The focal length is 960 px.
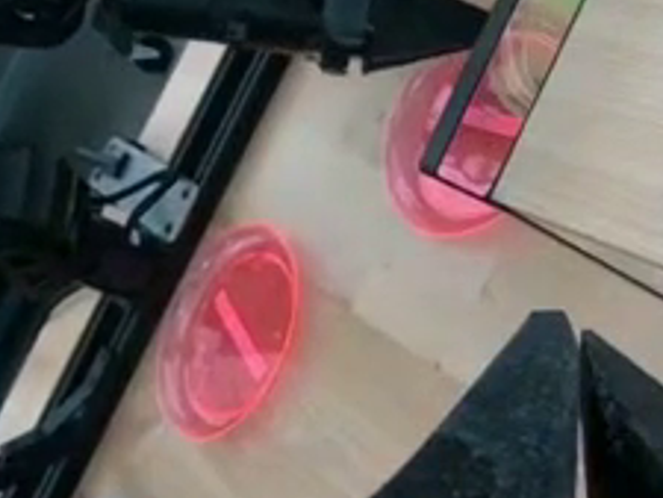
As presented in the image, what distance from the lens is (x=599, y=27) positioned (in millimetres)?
339

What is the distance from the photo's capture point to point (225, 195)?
0.785 metres

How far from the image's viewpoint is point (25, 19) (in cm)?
50.2

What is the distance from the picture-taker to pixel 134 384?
790 millimetres

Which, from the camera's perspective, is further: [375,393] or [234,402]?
[234,402]

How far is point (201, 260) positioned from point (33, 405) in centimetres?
22.9

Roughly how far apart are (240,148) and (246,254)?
0.104m

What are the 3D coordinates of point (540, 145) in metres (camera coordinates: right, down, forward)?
(0.077, -0.038, 0.343)

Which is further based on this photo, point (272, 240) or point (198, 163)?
point (198, 163)

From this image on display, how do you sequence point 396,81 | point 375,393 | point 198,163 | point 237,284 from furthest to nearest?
point 198,163 → point 237,284 → point 396,81 → point 375,393

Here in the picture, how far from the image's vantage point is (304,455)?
612 millimetres

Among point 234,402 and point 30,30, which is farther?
point 234,402

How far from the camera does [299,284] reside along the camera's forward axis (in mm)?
666

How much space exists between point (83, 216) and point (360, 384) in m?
0.285

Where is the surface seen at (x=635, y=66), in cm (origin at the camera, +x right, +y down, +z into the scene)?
(10.7, -6.4, 32.2)

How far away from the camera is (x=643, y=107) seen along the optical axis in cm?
31.3

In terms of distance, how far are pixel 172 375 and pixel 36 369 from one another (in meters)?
0.228

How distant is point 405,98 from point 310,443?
234 mm

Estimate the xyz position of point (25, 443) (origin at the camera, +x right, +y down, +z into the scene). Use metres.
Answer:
(-0.229, 0.147, 0.782)

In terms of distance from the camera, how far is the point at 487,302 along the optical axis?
53.6 centimetres

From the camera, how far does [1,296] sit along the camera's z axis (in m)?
2.990

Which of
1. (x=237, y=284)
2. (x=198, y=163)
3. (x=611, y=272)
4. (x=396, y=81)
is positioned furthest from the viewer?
(x=198, y=163)

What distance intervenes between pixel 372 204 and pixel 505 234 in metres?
0.124
